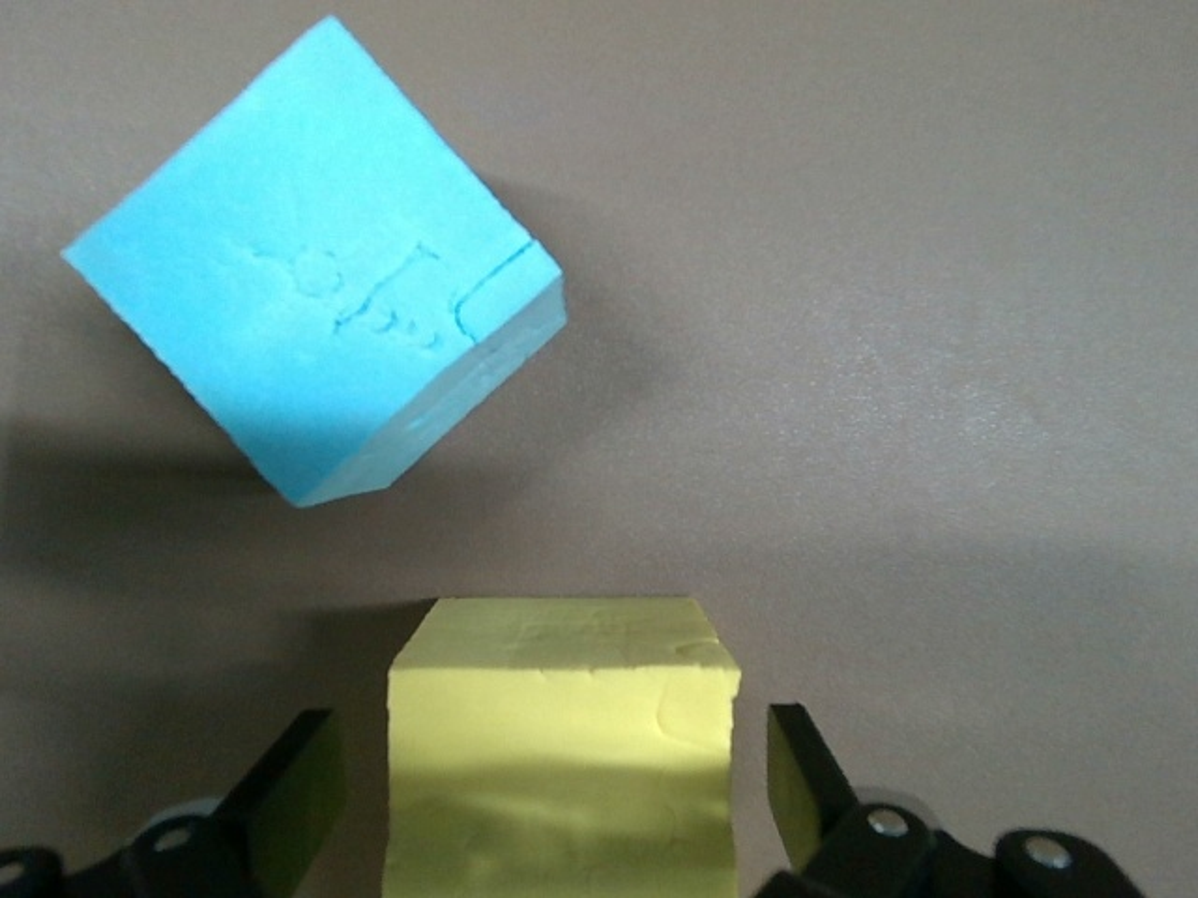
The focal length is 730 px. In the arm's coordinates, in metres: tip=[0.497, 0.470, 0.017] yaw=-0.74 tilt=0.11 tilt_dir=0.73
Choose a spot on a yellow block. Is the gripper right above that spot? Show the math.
Yellow block: pixel (556, 723)
Going straight down, the gripper lands at: (555, 715)
Offset right in the picture ≈ 0.003 m
Offset up in the picture ≈ 0.013 m
Picture right, in the arm's axes = (cos(yaw), sin(yaw)) = (cos(-0.74), sin(-0.74)) = (0.738, -0.674)
Picture up, in the arm's axes = (-sin(yaw), cos(yaw)) = (0.674, 0.738)
Move = offset right × picture right + offset up × picture up = 0.003 × (0.738, -0.674) + 0.013 × (0.674, 0.738) = (0.011, 0.008) m
Goal = tip + move = (0.497, 0.470) + (0.011, 0.008) = (0.508, 0.478) m
Distance to move = √(0.011² + 0.008²) = 0.014 m
Lined up (within 0.02 m)? 0.014 < 0.02, so yes
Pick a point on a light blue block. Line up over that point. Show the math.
Light blue block: pixel (319, 262)
Going straight down, the gripper lands at: (555, 715)
Offset right in the picture ≈ -0.036 m
Offset up in the picture ≈ 0.093 m
Picture right, in the arm's axes = (cos(yaw), sin(yaw)) = (cos(-0.74), sin(-0.74)) = (0.738, -0.674)
Picture up, in the arm's axes = (-sin(yaw), cos(yaw)) = (0.674, 0.738)
Move = offset right × picture right + offset up × picture up = -0.036 × (0.738, -0.674) + 0.093 × (0.674, 0.738) = (0.036, 0.093) m
Goal = tip + move = (0.497, 0.470) + (0.036, 0.093) = (0.533, 0.563) m
Distance to move = √(0.036² + 0.093²) = 0.100 m
Lined up already (within 0.02 m)? 0.100 ≥ 0.02, so no
